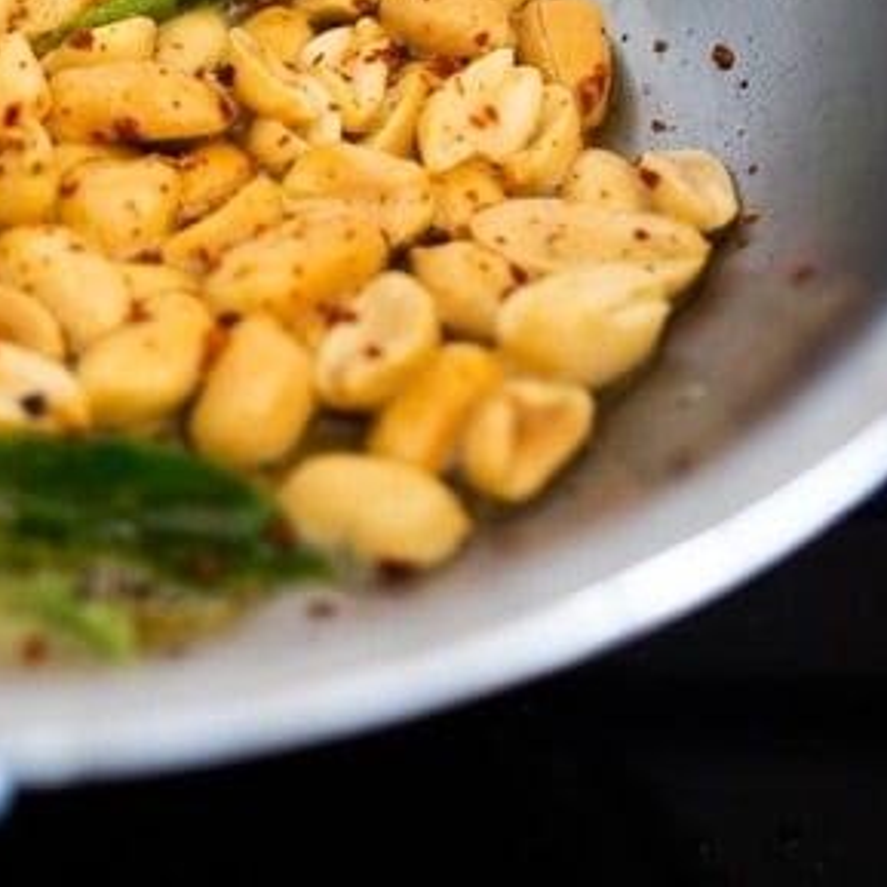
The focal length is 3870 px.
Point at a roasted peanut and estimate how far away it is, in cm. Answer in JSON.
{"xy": [375, 511], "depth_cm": 29.3}
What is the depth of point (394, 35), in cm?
34.6
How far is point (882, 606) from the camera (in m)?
0.318
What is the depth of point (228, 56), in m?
0.341
